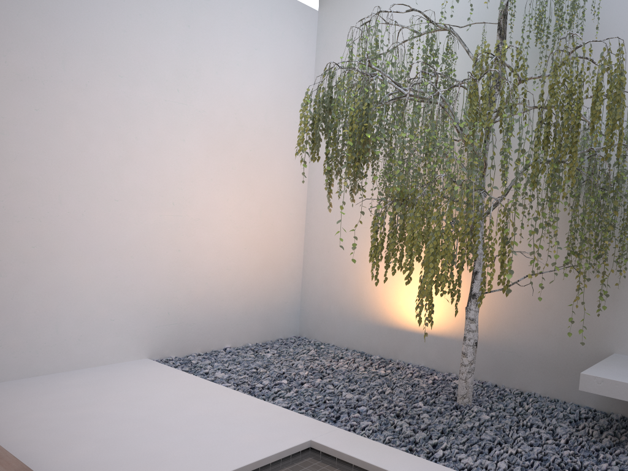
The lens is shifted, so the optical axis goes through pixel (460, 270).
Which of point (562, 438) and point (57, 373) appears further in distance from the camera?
point (57, 373)

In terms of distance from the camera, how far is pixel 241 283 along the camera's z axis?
4.67 m

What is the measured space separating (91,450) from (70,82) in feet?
8.12

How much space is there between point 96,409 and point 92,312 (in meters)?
1.04

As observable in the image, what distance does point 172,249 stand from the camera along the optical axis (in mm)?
4114

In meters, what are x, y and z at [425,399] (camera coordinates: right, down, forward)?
(-0.22, 0.90, 3.58)

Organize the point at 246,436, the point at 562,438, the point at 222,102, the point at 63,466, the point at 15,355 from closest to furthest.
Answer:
the point at 63,466, the point at 246,436, the point at 562,438, the point at 15,355, the point at 222,102

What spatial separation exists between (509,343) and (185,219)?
281 centimetres

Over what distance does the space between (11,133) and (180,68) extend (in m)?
1.24

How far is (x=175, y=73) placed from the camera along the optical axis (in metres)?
3.98

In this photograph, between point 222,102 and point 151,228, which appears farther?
point 222,102

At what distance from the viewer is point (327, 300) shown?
505 cm

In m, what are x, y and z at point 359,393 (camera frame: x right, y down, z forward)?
(-0.69, 0.87, 3.64)

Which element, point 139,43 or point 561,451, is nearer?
point 561,451

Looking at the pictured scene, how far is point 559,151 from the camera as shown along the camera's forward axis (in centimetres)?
257

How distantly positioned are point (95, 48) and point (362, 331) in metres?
2.94

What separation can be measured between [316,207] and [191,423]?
2694mm

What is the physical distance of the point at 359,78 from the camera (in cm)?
271

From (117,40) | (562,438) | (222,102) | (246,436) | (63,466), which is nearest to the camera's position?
(63,466)

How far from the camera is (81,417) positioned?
2832 mm

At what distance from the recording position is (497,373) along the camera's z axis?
13.3 ft

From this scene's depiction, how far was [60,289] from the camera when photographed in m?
3.51

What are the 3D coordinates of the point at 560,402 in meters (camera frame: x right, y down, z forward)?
(0.75, 0.95, 3.72)
